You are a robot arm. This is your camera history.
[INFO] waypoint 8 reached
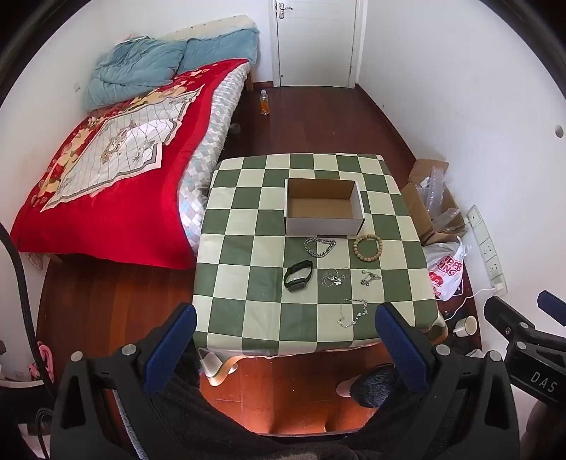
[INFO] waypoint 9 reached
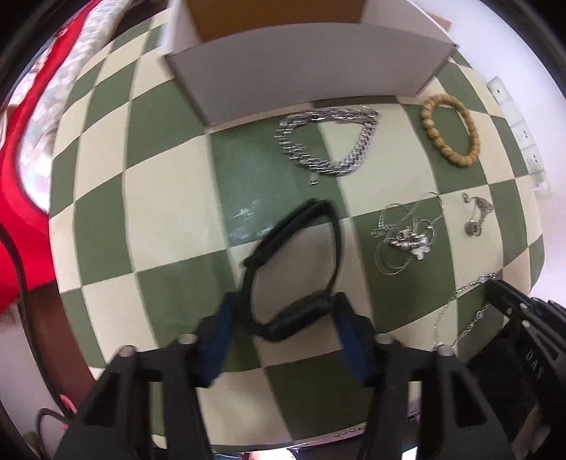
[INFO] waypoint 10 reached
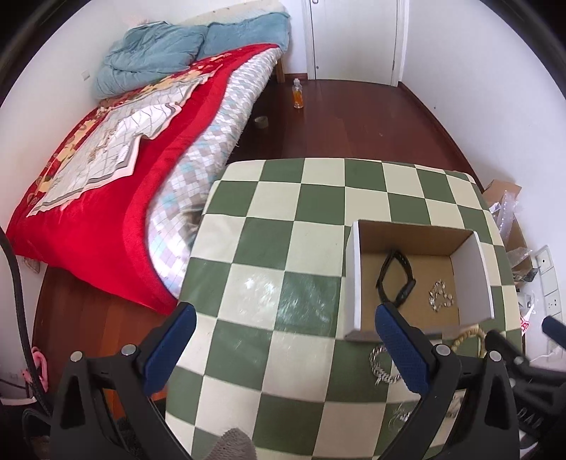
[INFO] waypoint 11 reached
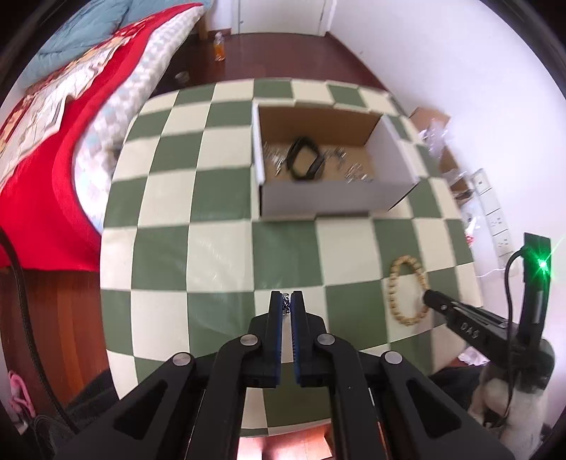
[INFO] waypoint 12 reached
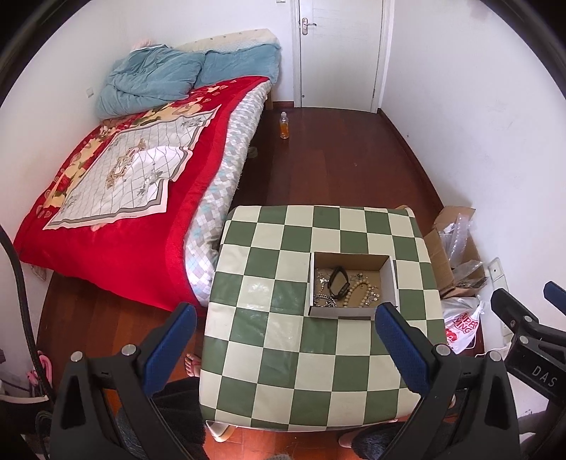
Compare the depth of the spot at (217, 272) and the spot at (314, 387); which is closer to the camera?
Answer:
The spot at (314, 387).
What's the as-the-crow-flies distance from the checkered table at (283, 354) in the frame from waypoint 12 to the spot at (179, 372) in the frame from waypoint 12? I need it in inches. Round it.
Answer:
Approximately 26 inches.
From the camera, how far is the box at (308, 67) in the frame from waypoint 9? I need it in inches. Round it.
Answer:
Approximately 4 inches.
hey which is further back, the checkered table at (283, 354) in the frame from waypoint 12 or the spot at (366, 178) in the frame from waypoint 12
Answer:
The spot at (366, 178) in the frame from waypoint 12.
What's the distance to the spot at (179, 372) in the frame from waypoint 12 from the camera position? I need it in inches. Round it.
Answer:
Approximately 29 inches.
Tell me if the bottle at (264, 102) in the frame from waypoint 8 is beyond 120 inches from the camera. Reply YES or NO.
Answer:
NO.
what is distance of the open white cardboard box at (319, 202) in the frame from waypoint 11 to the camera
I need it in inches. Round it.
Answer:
Approximately 9 inches.
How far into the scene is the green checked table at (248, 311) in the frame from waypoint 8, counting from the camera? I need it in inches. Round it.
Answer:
Approximately 17 inches.
